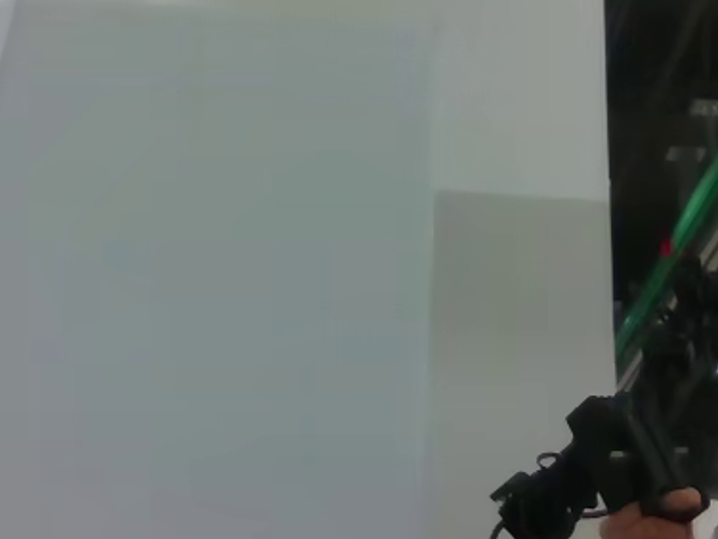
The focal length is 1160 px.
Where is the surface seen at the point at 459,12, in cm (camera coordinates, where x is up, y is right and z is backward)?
(53.8, 20.9, -243.8)

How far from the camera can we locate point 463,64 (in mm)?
2382

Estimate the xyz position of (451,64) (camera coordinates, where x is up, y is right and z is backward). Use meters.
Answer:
(0.420, 0.189, -2.383)

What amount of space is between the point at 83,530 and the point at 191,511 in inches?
3.16

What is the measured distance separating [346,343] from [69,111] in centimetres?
31.1

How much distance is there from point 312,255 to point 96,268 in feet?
0.570

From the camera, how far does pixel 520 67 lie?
2376 mm

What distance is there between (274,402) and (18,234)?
253 mm

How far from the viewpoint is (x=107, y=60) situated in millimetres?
990

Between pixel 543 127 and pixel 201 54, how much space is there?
4.646 ft

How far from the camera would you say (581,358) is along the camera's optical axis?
82.63 inches

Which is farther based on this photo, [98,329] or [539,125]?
[539,125]

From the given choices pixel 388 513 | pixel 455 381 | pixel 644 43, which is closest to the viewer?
pixel 388 513

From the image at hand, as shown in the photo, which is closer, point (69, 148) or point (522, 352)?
point (69, 148)

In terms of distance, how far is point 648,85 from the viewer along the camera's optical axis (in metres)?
4.704

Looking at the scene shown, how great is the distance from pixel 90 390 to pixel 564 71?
1689 millimetres

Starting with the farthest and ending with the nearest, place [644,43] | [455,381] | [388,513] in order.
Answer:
[644,43] → [455,381] → [388,513]

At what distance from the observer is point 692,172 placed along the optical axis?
4778mm

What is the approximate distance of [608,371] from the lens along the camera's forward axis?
208.3 cm

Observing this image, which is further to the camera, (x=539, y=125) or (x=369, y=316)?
(x=539, y=125)

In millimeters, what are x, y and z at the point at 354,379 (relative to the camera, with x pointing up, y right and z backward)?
(-84, -4, -897)

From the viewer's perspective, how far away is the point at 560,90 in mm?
2356

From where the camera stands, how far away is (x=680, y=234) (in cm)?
469.9
